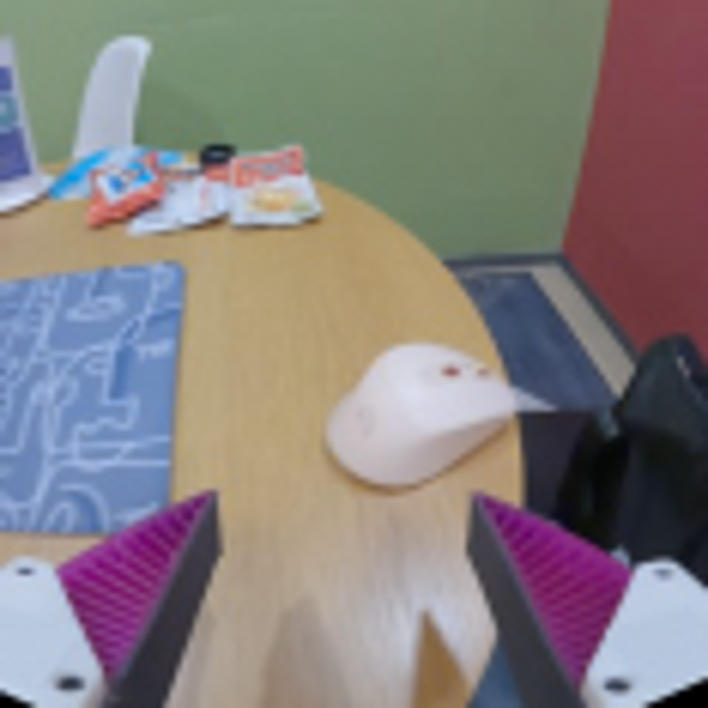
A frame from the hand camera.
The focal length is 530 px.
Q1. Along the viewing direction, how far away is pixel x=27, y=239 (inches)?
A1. Approx. 18.1 in.

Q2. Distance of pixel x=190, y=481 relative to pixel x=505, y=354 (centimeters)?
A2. Approx. 128.0 cm.

